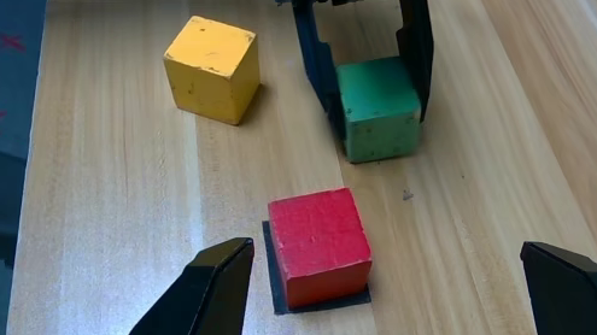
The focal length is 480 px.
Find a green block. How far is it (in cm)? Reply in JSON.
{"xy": [382, 106], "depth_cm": 26.1}
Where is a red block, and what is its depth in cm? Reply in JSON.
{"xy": [319, 236], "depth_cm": 22.2}
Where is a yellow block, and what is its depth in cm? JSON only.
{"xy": [211, 59], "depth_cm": 26.4}
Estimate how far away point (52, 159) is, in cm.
26.8
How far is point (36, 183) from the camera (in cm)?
26.0
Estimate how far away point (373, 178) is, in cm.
28.7
